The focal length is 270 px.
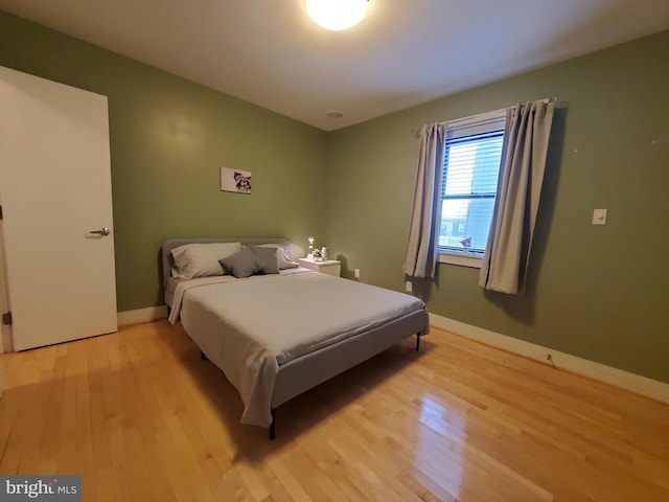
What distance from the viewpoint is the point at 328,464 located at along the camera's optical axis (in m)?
1.31

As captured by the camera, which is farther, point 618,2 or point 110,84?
point 110,84

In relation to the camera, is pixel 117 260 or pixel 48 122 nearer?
pixel 48 122

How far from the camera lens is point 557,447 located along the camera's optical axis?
1481 millimetres

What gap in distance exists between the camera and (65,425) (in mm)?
1465

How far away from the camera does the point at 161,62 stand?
257 centimetres

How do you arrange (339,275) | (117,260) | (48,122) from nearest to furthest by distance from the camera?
(48,122), (117,260), (339,275)

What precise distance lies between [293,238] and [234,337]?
2.57 meters

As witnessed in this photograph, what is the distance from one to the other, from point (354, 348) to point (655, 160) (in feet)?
8.17

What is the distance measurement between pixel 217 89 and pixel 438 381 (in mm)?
3655

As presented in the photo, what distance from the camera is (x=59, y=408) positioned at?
1584mm

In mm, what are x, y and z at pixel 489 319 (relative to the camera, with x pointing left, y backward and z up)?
(-1552, -2701, -685)

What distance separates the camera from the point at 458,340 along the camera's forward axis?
109 inches

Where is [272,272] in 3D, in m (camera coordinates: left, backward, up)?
(0.69, -2.99, -0.24)

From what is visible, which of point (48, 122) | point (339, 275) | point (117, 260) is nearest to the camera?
point (48, 122)

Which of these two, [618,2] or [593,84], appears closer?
[618,2]

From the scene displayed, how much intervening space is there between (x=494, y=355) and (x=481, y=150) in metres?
2.01

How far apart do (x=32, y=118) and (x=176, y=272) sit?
1.57 m

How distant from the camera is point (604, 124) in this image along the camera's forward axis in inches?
81.9

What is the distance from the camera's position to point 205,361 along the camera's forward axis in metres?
2.21

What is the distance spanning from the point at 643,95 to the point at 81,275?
4.62 meters

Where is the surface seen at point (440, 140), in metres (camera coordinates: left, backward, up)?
(-1.15, -2.92, 1.19)

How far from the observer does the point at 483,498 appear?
3.89 feet
